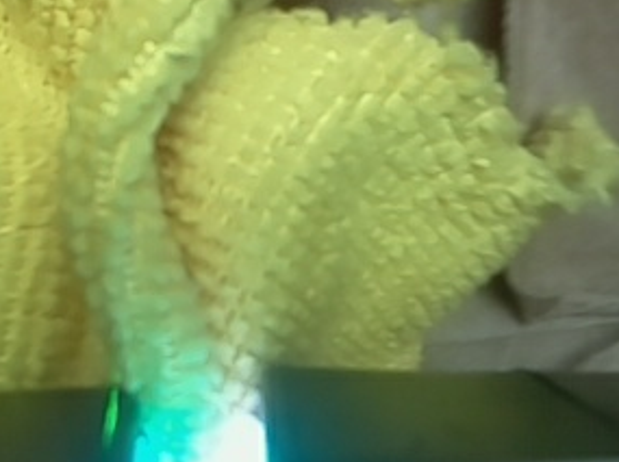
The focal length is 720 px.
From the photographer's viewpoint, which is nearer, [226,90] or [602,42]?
[226,90]

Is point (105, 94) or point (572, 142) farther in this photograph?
point (572, 142)

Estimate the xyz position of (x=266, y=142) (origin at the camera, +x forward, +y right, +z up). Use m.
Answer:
(0.073, -0.004, 0.009)

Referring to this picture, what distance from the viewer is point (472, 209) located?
8.6 centimetres

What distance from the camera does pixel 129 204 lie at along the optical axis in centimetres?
6.8

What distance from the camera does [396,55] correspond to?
7.6cm

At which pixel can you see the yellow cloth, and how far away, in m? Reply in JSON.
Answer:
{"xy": [239, 118], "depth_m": 0.073}

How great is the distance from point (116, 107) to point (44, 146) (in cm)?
1.2

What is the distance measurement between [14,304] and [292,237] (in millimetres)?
30

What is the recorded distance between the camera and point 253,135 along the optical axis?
0.073 m

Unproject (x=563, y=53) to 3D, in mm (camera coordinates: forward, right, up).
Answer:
(100, 34, 24)

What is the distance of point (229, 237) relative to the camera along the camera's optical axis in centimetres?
7.3

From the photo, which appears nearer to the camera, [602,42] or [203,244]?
[203,244]

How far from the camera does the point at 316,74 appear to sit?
74 mm

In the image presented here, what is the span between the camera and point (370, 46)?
76mm

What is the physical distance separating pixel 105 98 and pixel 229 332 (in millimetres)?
27

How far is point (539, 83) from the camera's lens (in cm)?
9.9

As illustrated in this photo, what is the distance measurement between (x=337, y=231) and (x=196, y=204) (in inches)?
0.62
